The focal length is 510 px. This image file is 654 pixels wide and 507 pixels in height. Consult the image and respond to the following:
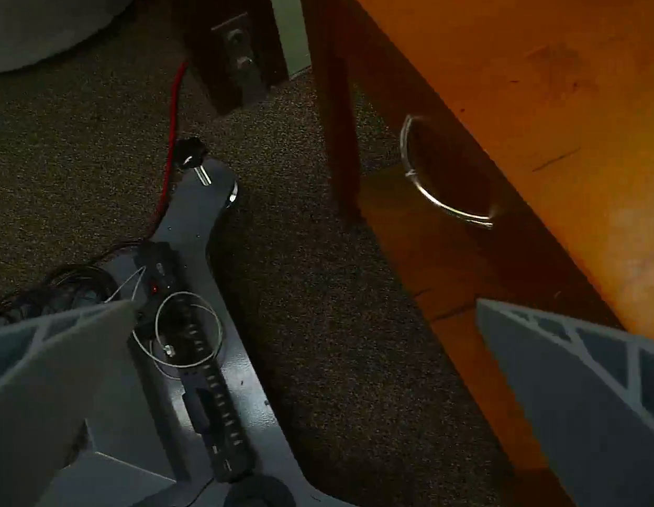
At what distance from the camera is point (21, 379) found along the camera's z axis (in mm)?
72

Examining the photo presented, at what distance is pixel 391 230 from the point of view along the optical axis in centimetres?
82.4

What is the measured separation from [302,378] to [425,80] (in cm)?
63.7

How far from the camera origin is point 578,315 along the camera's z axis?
28.5 cm

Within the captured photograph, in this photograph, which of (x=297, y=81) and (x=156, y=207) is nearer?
(x=156, y=207)

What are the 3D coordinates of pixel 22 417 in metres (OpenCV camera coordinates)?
(-0.044, 0.025, 0.072)

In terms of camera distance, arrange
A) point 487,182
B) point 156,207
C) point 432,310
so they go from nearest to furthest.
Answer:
point 487,182, point 432,310, point 156,207

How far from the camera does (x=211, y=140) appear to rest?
1.07 m

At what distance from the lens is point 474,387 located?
2.390 feet

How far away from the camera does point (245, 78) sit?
1.03 meters

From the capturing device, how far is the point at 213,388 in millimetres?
738

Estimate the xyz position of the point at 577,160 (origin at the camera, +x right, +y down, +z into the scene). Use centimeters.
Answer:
(14.5, -5.1, 28.5)

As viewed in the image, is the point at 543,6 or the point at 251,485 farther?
the point at 251,485

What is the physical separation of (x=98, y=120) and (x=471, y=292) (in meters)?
0.91

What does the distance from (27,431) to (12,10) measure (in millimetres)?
1292

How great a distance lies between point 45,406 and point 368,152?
961 mm

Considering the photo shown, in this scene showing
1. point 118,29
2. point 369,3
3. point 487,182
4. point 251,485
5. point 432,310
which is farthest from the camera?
point 118,29

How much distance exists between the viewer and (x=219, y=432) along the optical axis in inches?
27.73

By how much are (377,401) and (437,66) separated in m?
0.63

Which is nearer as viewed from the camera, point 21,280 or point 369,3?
point 369,3

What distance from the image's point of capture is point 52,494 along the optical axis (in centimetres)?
63.0

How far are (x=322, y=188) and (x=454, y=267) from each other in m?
0.33

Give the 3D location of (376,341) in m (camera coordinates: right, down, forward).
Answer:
(0.082, 0.149, 0.874)
